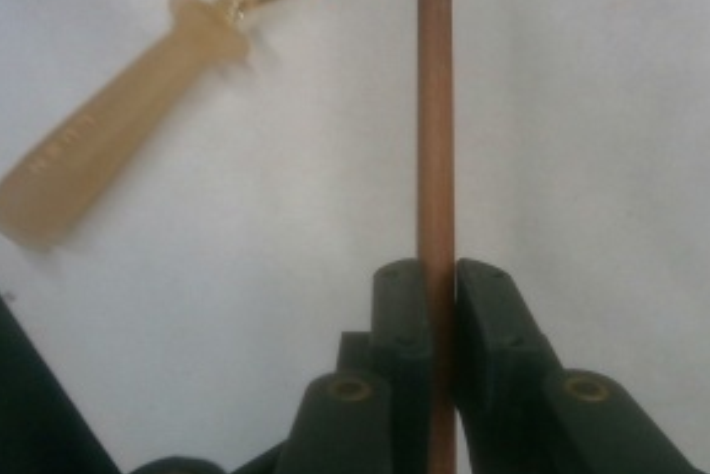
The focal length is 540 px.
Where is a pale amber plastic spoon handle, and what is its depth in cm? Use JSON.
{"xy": [45, 195], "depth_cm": 13.1}
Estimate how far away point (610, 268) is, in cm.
14.7
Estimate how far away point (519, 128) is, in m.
0.149
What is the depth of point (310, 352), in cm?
14.6
